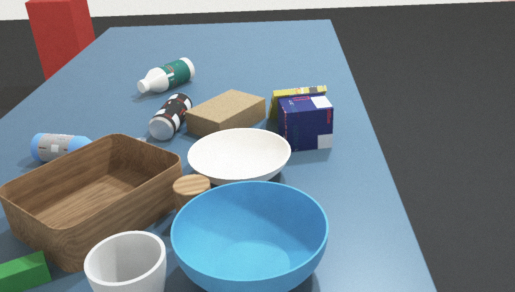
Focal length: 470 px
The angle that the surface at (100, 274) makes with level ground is 79°.
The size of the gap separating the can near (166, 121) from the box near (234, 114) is 0.4 inches.
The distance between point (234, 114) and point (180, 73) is 12.3 inches.
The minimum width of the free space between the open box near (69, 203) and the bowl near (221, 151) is 0.7 inches.
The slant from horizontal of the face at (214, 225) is 47°.
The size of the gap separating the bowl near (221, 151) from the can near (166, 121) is 4.1 inches.
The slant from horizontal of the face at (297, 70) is 0°.
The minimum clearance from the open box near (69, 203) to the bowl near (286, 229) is 3.3 inches.
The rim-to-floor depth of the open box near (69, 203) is 2.8 inches.
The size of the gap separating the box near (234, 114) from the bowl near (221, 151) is 1.4 inches.
